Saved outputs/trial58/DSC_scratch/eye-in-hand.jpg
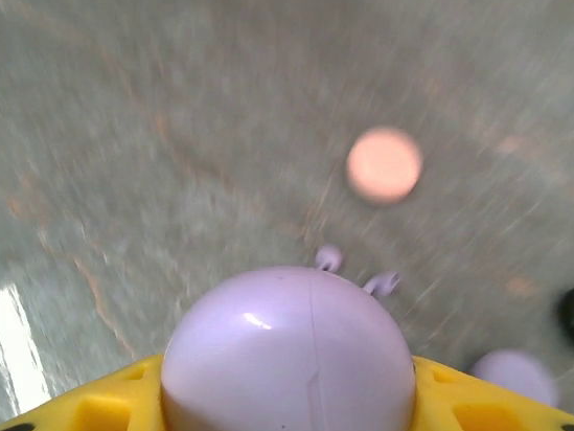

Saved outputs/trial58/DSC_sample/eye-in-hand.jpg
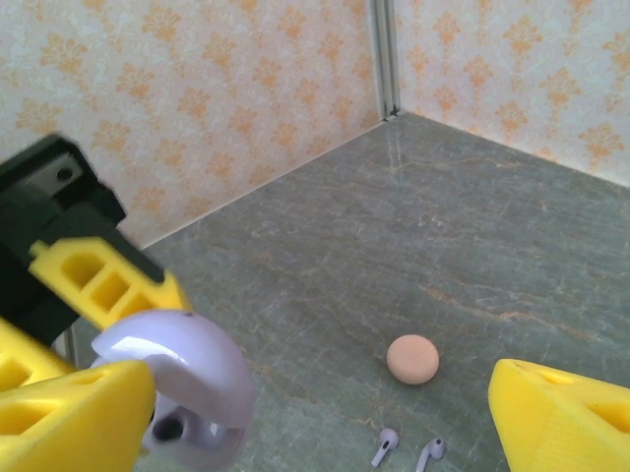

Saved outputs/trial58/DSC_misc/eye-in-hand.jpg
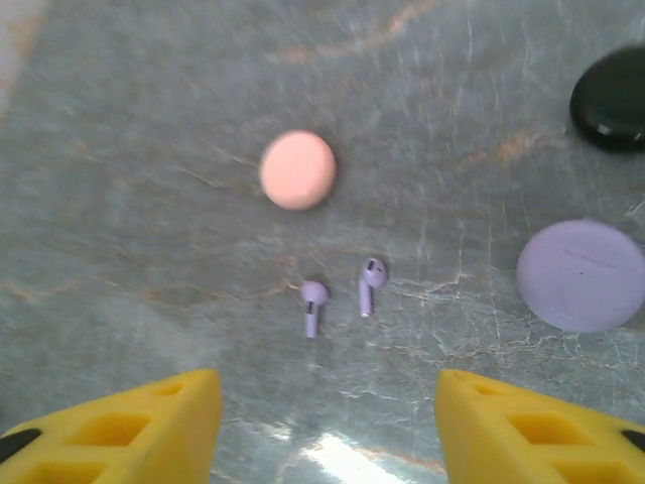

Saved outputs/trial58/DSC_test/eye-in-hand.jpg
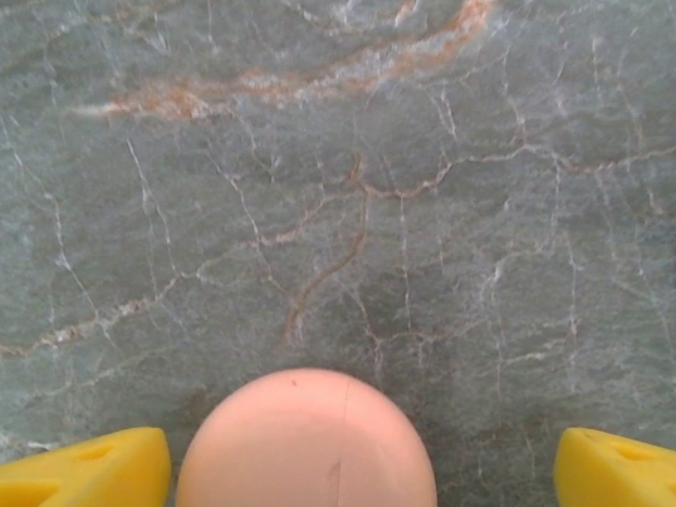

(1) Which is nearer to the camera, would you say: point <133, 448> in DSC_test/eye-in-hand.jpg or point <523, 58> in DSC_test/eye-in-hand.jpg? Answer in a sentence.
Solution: Between point <133, 448> in DSC_test/eye-in-hand.jpg and point <523, 58> in DSC_test/eye-in-hand.jpg, the lens is nearest to point <133, 448> in DSC_test/eye-in-hand.jpg.
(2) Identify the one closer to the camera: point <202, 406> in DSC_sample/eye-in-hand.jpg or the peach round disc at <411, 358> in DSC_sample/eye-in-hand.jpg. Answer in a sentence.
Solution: Measured from the camera, the closer of point <202, 406> in DSC_sample/eye-in-hand.jpg and the peach round disc at <411, 358> in DSC_sample/eye-in-hand.jpg is point <202, 406> in DSC_sample/eye-in-hand.jpg.
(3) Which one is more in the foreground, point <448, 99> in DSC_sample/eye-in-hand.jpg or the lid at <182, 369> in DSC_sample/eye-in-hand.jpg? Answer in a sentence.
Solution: Point <448, 99> in DSC_sample/eye-in-hand.jpg and the lid at <182, 369> in DSC_sample/eye-in-hand.jpg differ in depth, and the closer of them is the lid at <182, 369> in DSC_sample/eye-in-hand.jpg.
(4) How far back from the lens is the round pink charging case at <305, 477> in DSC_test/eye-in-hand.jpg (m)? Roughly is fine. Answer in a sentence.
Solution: The camera sees the round pink charging case at <305, 477> in DSC_test/eye-in-hand.jpg at a depth of 0.09m.
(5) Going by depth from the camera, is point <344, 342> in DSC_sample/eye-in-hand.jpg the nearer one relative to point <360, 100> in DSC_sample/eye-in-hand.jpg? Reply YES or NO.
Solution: YES
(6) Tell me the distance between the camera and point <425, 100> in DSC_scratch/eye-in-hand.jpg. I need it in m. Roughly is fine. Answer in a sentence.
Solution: Seen from the camera, point <425, 100> in DSC_scratch/eye-in-hand.jpg lies at a depth of 0.32m.
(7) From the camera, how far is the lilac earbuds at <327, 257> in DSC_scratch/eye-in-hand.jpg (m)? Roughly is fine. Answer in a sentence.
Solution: The depth at the lilac earbuds at <327, 257> in DSC_scratch/eye-in-hand.jpg is 0.25m.
